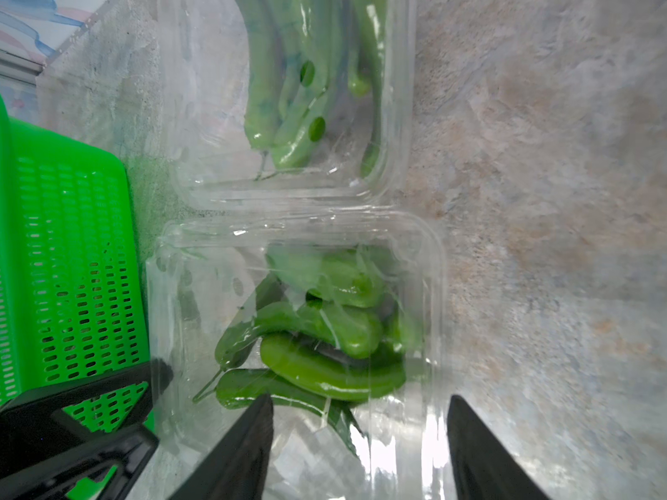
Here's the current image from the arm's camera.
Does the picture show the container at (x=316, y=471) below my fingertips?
Yep.

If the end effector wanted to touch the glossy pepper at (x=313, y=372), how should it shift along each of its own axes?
Left by 0.028 m, down by 0.030 m and forward by 0.041 m.

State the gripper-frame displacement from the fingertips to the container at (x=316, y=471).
Left by 0.035 m, down by 0.135 m and forward by 0.051 m.

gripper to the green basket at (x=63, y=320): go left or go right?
Left.

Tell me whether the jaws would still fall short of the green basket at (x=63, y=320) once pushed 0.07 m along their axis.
Yep.

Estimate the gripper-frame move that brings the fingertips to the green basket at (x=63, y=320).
Left by 0.264 m, down by 0.072 m and forward by 0.128 m.

